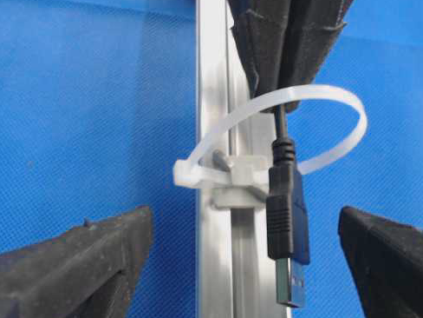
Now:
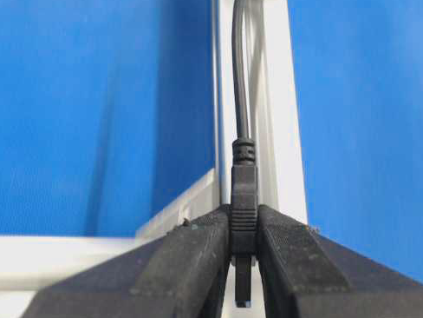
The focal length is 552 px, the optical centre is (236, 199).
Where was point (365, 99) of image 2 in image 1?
out of view
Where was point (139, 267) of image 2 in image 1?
on the gripper
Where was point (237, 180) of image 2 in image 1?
moved
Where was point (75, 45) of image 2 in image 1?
hidden
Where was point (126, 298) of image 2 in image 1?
on the gripper
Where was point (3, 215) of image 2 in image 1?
out of view
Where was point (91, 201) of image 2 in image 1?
out of view
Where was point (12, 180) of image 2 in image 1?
out of view
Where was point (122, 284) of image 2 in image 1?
on the gripper
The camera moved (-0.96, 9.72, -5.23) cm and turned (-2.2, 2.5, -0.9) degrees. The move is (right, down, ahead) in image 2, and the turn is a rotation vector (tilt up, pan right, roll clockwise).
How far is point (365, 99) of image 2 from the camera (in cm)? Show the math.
Match in image 1: out of view, so can't triangulate
Depth ~ 26.1 cm
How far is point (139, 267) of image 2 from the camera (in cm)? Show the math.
Match in image 1: it moves with the camera, so can't triangulate
Depth ~ 8.8 cm
